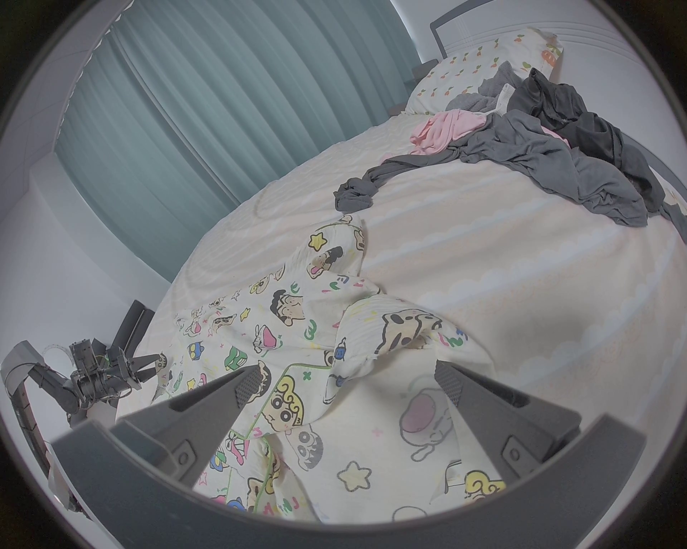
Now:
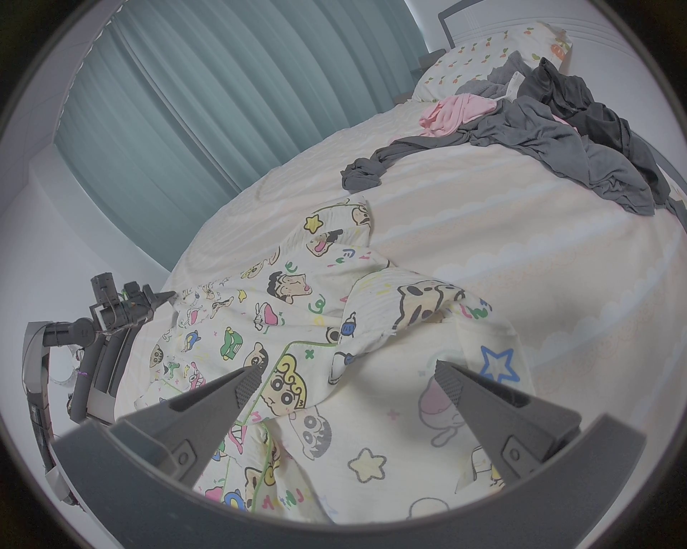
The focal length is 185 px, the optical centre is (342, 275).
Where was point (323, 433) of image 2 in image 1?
[315, 447]
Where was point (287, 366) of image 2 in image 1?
[286, 386]
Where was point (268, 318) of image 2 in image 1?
[267, 340]
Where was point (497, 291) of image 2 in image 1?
[477, 318]
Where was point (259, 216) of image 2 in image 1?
[256, 233]
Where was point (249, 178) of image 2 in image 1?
[247, 190]
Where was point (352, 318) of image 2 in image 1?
[343, 343]
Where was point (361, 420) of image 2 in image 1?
[349, 435]
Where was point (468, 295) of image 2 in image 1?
[445, 324]
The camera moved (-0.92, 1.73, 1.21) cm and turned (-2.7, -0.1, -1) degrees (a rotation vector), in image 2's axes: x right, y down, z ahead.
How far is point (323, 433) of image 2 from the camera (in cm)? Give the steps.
Match in image 1: (315, 447)
Lens distortion: too large to triangulate
Depth ≈ 10.8 cm
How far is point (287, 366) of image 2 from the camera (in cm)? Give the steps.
Match in image 1: (286, 386)
Lens distortion: too large to triangulate
Depth ≈ 13.1 cm
